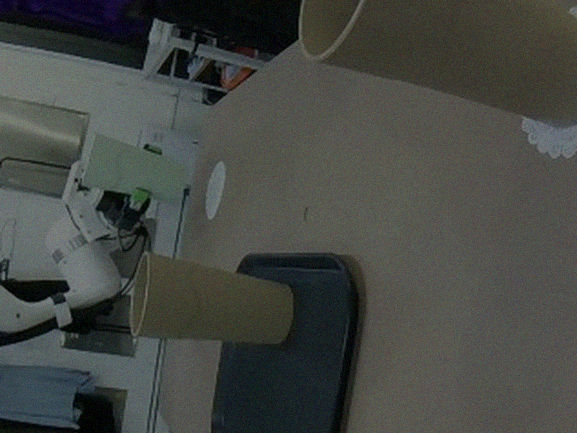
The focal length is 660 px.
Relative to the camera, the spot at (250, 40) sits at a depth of 2.721 meters.
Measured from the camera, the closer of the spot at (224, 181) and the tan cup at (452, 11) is the tan cup at (452, 11).
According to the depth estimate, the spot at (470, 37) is 0.300 meters from the camera.
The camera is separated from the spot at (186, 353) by 1.070 meters.
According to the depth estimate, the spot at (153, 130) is 4.496 meters from the camera.
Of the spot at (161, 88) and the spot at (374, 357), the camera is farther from the spot at (161, 88).
